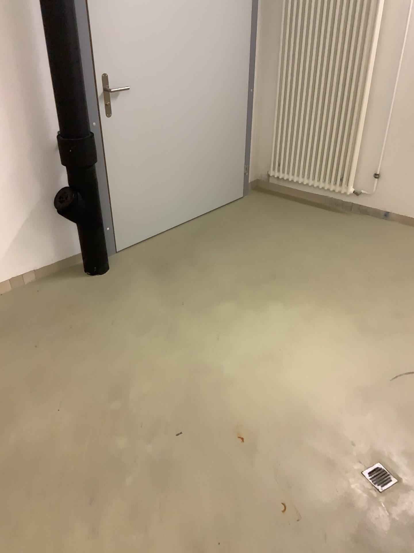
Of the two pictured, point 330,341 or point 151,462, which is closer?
point 151,462

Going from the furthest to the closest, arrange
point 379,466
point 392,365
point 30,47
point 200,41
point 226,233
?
point 226,233 > point 200,41 > point 30,47 > point 392,365 > point 379,466

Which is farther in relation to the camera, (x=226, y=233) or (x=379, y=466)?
(x=226, y=233)

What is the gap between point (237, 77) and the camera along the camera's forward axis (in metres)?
3.35

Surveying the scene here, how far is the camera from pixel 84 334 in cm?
233

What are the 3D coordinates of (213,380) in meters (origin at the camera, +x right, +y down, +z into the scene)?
(0.03, 0.49, 2.06)

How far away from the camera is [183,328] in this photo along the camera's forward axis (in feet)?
7.79

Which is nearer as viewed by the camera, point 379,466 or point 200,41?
point 379,466

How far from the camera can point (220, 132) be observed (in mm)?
3430

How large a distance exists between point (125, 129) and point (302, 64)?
1467mm

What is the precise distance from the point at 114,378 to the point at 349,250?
1.82 metres

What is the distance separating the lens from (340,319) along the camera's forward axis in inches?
96.0

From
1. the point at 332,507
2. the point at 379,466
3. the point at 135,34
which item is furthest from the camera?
the point at 135,34

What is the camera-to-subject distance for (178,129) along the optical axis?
3100 millimetres

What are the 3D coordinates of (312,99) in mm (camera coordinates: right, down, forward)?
(784, -1257, 3385)

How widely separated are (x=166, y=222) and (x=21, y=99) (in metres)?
1.29

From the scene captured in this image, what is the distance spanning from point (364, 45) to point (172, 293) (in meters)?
2.06

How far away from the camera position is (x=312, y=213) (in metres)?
3.61

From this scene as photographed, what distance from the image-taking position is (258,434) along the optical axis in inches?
71.3

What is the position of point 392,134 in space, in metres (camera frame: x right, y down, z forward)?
(1.30, -0.95, 3.21)

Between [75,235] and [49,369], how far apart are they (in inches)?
37.6

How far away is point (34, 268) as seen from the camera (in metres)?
2.73

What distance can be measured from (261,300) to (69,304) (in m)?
1.07
